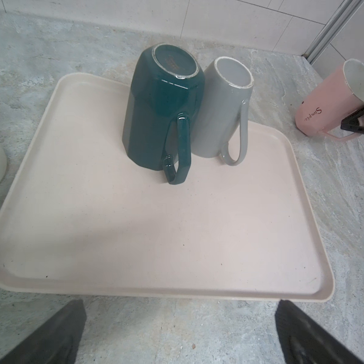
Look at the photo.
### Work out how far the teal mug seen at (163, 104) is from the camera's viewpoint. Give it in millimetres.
196 millimetres

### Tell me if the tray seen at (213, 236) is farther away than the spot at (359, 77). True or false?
False

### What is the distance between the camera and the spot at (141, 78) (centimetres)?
19.2 centimetres

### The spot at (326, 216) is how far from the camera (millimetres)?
334 millimetres

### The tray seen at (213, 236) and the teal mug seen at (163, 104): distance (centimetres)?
15.2 centimetres

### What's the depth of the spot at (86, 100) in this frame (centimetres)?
28.9 centimetres

